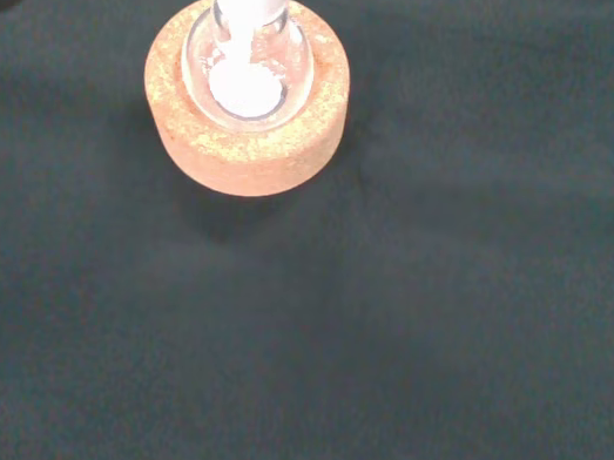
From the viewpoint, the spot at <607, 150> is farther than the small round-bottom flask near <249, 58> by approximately 4.9 centimeters.
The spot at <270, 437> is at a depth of 25.3 centimeters.
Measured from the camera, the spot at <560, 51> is 32.3 centimeters away.
